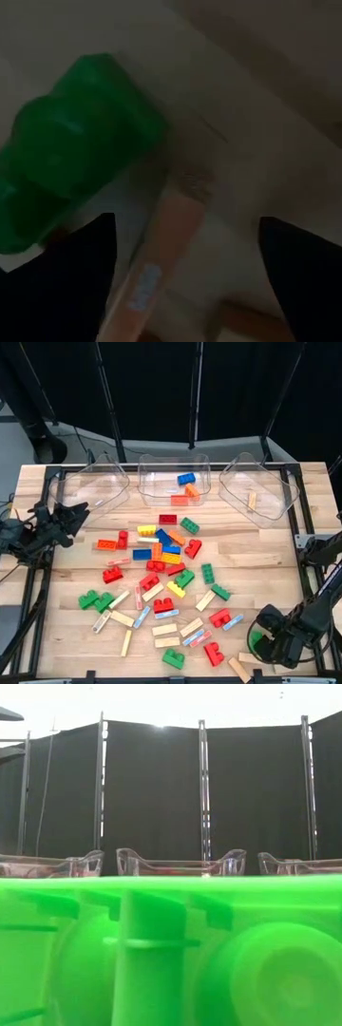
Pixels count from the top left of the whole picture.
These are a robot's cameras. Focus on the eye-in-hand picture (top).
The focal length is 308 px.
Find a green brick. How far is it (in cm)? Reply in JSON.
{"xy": [61, 151], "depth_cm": 7.7}
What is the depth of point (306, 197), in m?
0.11
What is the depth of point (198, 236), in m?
0.12
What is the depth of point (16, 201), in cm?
8.1
